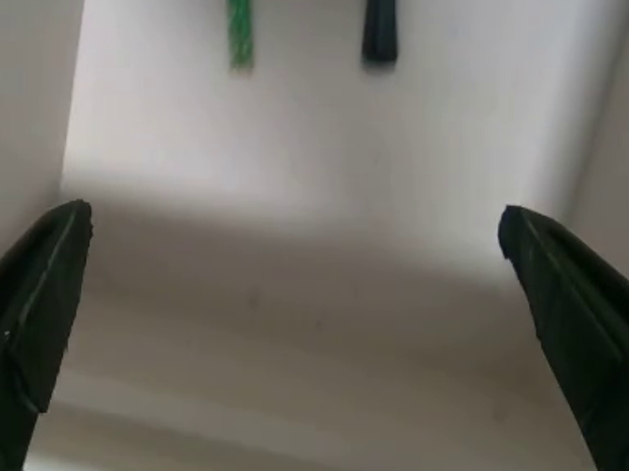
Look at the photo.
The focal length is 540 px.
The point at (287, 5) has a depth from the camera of 34 cm.
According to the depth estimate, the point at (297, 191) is 36 cm from the camera.
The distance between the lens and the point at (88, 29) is 33 cm.
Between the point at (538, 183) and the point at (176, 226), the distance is 24 cm.
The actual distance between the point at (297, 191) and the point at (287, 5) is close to 12 cm.
